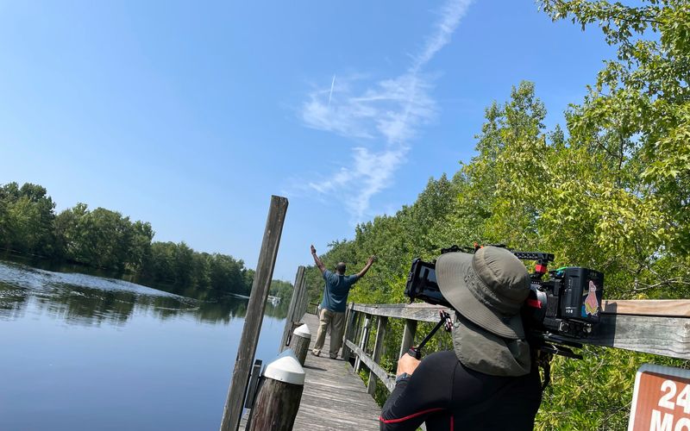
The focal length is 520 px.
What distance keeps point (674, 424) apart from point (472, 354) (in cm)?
57

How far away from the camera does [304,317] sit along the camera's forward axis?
22.4m

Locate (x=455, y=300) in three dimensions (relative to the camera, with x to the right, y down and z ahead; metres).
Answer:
(0.38, 0.29, 1.78)

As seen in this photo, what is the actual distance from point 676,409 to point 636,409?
0.15 meters

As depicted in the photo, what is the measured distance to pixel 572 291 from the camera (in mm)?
1596

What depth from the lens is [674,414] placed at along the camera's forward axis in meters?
1.30

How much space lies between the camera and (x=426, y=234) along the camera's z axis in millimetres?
26375

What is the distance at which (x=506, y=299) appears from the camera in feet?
5.64

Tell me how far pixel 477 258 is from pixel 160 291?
69880 mm

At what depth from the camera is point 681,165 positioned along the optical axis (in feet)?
16.4

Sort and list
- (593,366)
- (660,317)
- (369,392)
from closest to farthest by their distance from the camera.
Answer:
(660,317)
(593,366)
(369,392)

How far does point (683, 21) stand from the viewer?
5.78 meters

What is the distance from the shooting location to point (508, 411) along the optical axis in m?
1.77

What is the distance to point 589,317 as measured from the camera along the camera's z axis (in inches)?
62.4

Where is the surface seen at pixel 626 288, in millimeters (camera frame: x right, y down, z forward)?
(3901, 1009, 7141)

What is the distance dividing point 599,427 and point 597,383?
1.59 ft

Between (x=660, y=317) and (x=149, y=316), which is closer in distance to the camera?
(x=660, y=317)

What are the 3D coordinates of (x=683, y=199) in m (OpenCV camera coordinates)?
(4.01, -0.19, 6.11)

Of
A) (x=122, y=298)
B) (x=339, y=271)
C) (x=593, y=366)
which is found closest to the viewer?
(x=593, y=366)

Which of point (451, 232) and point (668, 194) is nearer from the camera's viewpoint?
point (668, 194)

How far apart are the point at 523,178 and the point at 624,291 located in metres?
2.16

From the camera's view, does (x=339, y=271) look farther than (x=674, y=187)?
Yes

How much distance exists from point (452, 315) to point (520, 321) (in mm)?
1403
